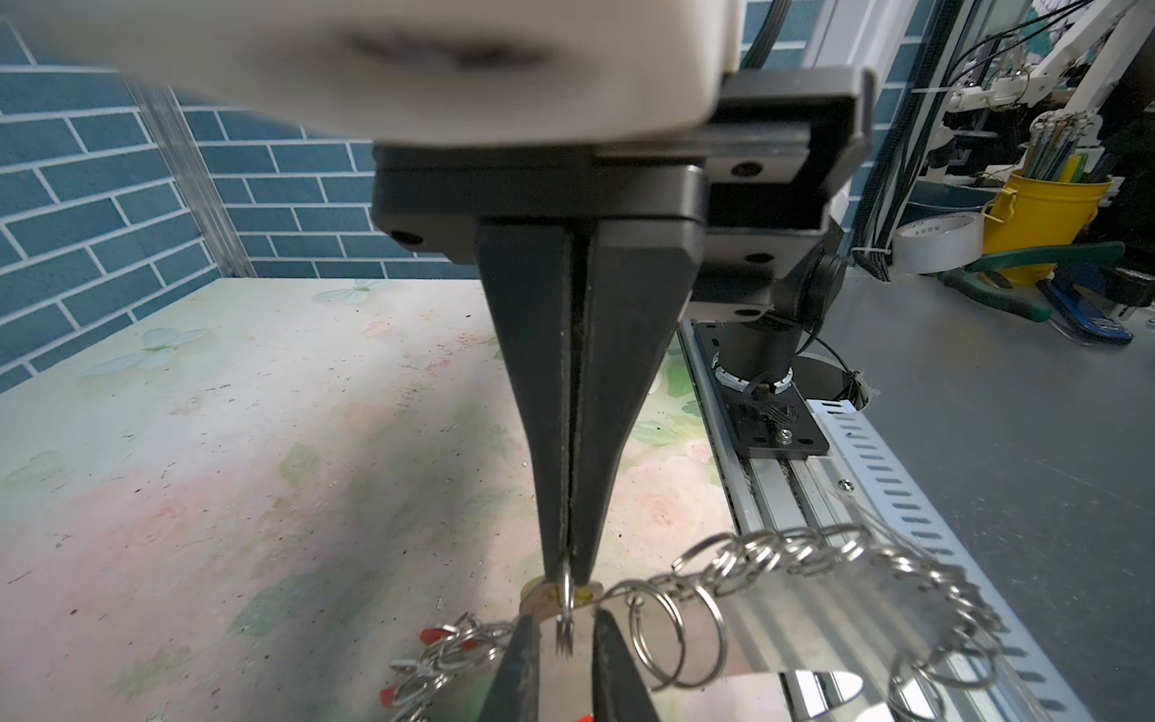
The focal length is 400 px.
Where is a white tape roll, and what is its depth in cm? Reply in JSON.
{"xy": [936, 244], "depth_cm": 55.0}
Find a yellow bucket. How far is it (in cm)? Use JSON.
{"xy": [1041, 212], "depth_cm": 51.1}
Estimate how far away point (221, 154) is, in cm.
61.0
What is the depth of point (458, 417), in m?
0.37
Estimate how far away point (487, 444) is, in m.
0.34
